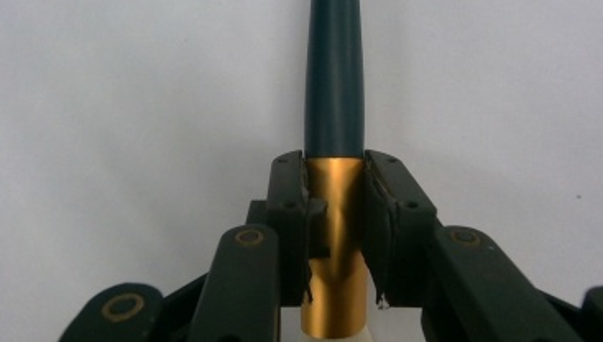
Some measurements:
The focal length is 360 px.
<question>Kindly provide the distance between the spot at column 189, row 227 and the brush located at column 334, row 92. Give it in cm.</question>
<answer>Approx. 7.2 centimeters.</answer>
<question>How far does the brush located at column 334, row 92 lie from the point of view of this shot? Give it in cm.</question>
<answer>Approx. 9.3 centimeters.</answer>
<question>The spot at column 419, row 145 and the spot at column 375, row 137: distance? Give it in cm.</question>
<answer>Approx. 1.5 centimeters.</answer>
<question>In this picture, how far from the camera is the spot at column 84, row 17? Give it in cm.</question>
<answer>Approx. 13.5 centimeters.</answer>
